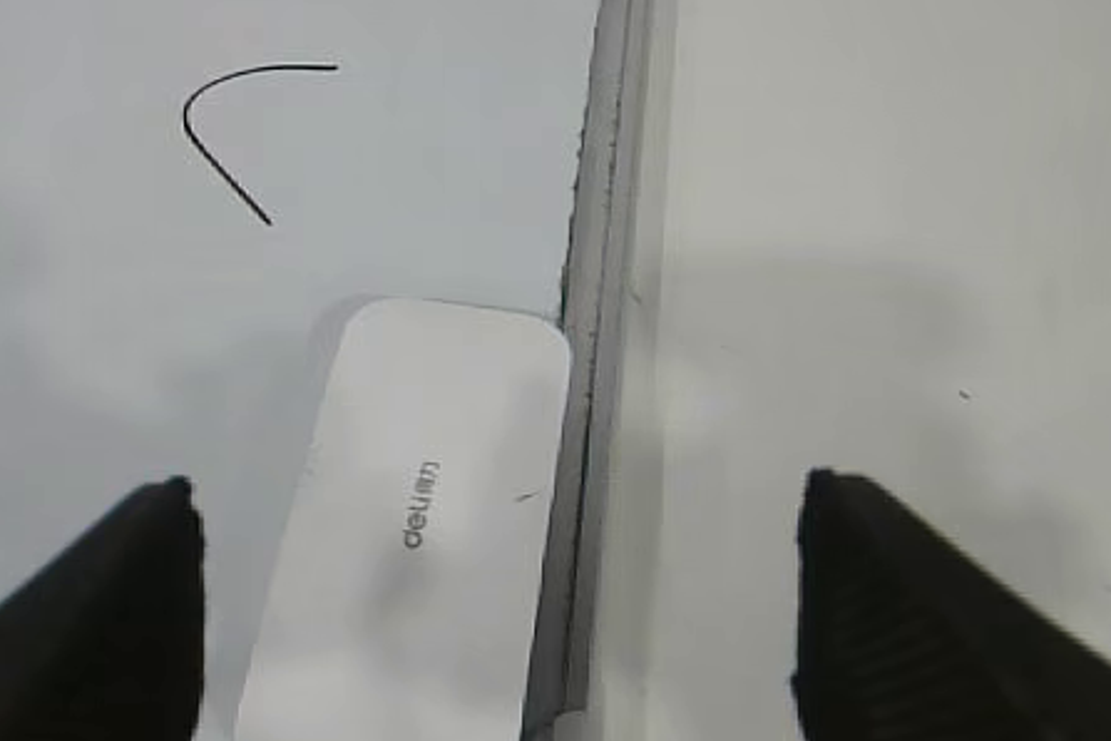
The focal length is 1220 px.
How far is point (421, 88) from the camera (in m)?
0.416
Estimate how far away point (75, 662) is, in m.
0.087
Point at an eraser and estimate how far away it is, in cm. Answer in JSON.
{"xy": [408, 555], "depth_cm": 28.1}
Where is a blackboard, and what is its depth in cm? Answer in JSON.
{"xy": [83, 247], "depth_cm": 37.4}
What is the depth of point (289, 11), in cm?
43.8
